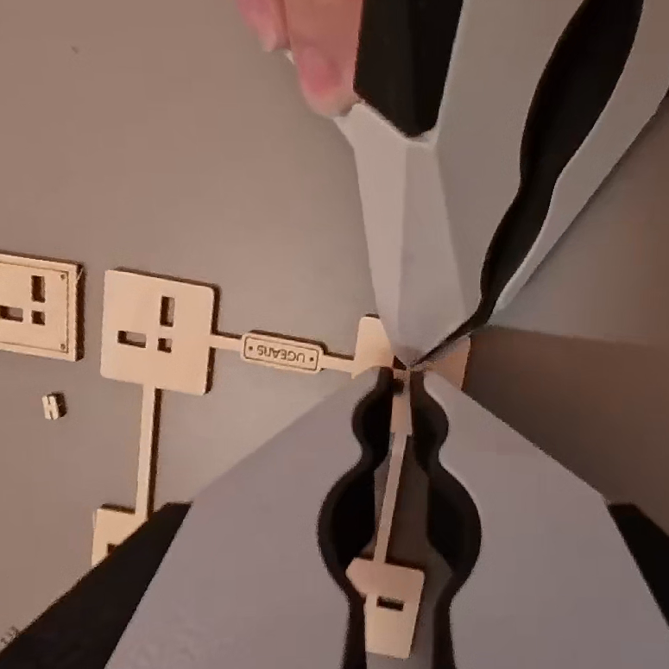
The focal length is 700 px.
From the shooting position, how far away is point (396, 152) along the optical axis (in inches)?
3.92

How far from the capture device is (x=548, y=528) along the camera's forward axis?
8.7 cm

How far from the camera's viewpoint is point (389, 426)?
4.98 inches

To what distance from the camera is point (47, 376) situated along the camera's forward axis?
0.177m

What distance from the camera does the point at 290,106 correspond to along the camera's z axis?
0.159m

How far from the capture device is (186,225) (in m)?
0.167
